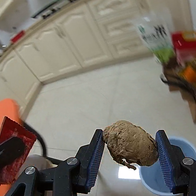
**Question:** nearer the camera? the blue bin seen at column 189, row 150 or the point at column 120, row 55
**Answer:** The blue bin seen at column 189, row 150

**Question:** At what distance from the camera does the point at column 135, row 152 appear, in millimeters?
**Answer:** 93 mm

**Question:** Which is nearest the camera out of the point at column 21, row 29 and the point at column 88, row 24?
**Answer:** The point at column 88, row 24

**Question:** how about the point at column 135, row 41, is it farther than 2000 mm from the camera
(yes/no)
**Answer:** No

